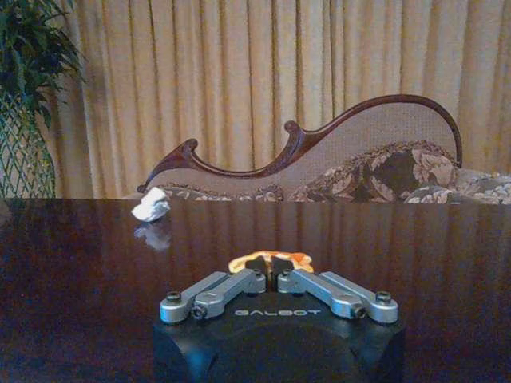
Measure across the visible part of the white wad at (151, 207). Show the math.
True size ≈ 4.6 cm
Opposite edges: (140, 219), (166, 193)
Size in the image = √((166 − 140)² + (219 − 193)²) = 37 px
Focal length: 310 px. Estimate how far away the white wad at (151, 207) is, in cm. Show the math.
Distance = focal length × true size ÷ size in the image = 310 × 4.6 ÷ 37 = 38.5 cm
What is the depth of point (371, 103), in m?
1.523
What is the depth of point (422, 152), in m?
1.259
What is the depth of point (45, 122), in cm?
193.2
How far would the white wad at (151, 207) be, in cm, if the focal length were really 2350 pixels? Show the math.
Distance = focal length × true size ÷ size in the image = 2350 × 4.6 ÷ 37 = 292.2 cm
